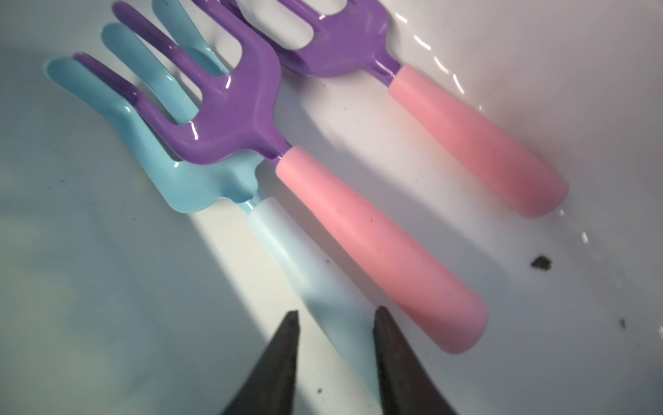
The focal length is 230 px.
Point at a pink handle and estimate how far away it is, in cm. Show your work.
Position in the image: (440, 303)
Endpoints: (361, 267), (400, 228)
Apparent size = sqrt((400 - 361)**2 + (267 - 228)**2) = 55 px
True size ~ 2.4 cm
Depth = focal length * true size / apparent size = 230 * 2.4 / 55 = 10.0 cm
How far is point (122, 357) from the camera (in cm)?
11.1
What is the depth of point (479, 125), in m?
0.12
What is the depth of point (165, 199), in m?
0.12
